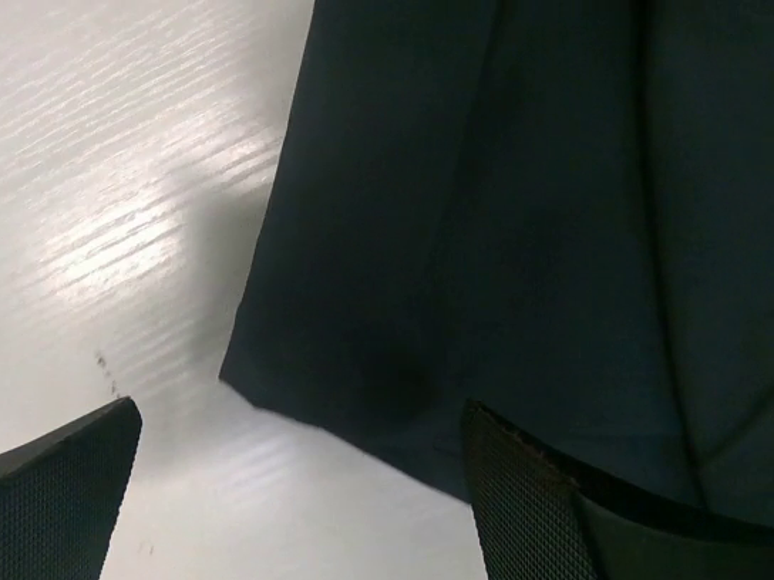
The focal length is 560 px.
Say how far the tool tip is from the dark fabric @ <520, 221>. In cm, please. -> approx 8.2 cm
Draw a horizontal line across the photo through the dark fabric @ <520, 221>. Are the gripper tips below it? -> yes
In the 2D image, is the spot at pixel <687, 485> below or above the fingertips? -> below
